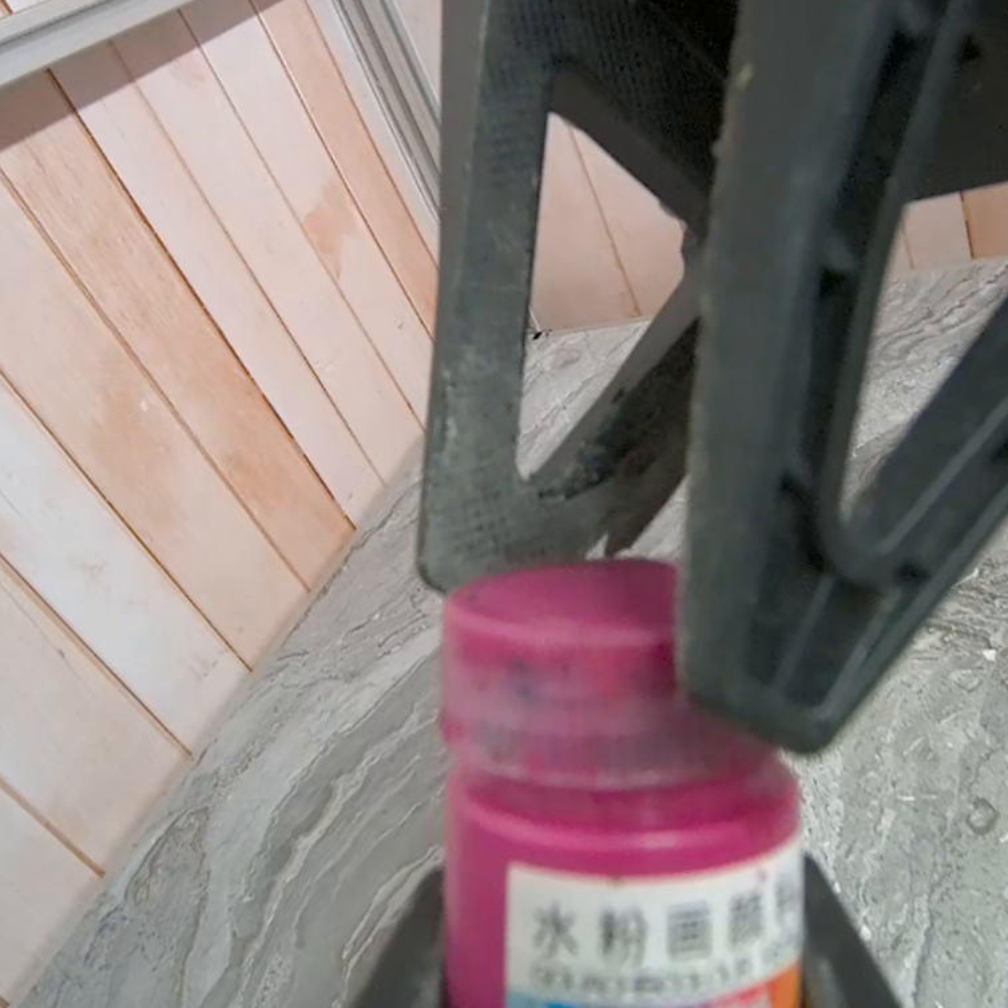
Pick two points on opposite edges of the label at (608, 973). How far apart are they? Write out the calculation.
True span ≈ 2.3 cm
Endpoints: (506, 973), (798, 973)
Apparent span = 798 - 506 = 292 px
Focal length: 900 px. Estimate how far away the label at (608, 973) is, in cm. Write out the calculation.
Depth = focal length * true span / apparent span = 900 * 2.3 / 292 = 7.1 cm
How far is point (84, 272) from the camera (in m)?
0.547
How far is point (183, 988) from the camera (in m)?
0.419
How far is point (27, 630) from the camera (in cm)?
49.8
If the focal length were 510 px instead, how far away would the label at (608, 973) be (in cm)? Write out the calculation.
Depth = focal length * true span / apparent span = 510 * 2.3 / 292 = 4.0 cm
